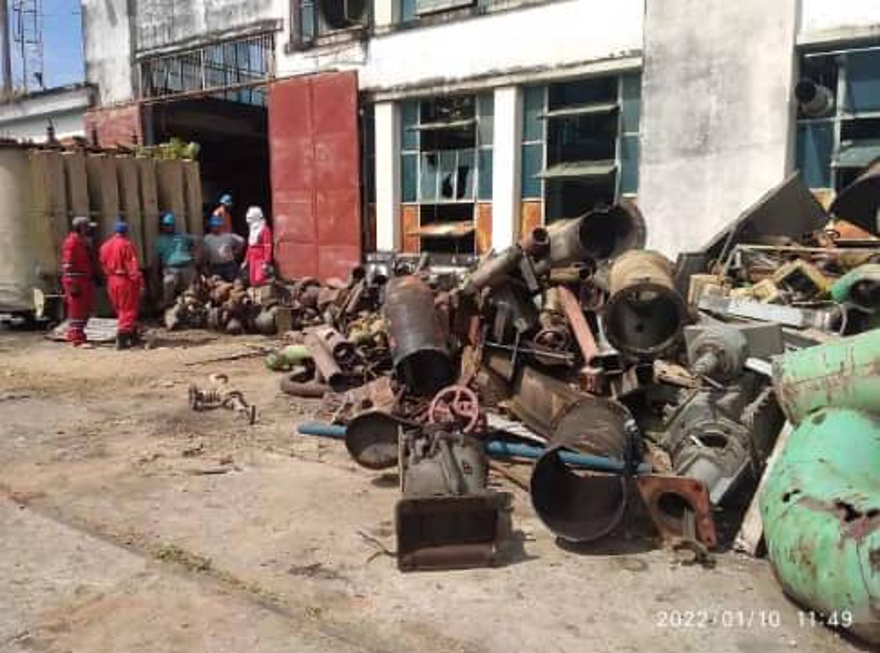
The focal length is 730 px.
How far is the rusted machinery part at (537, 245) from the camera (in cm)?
542.6
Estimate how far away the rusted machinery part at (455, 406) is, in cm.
440.6
